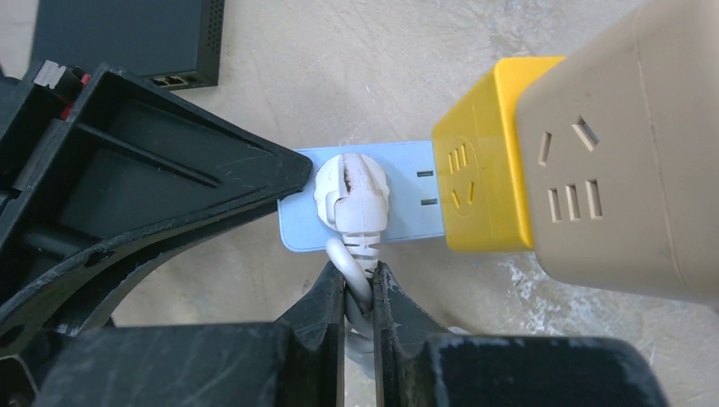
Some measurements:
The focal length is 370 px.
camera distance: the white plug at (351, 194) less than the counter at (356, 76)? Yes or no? Yes
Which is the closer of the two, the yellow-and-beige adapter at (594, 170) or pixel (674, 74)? Pixel (674, 74)
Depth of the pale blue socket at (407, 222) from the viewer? 15.8 cm
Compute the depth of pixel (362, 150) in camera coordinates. 16.2 cm
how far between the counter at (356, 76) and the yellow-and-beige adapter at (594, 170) 19.7 cm
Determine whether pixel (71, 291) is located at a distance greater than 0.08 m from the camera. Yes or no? Yes
